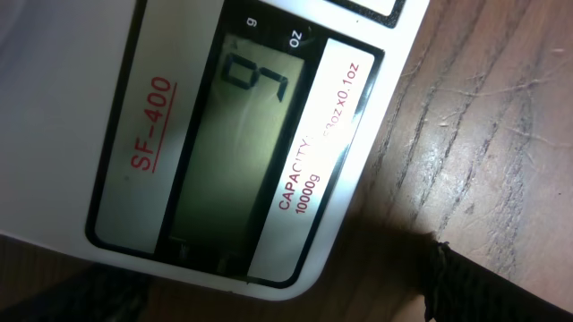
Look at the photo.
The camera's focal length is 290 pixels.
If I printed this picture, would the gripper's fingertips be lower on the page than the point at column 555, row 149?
Yes.
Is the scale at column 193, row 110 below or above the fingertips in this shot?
In the shot, the scale at column 193, row 110 is above the fingertips.
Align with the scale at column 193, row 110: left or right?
From what I can see, left.
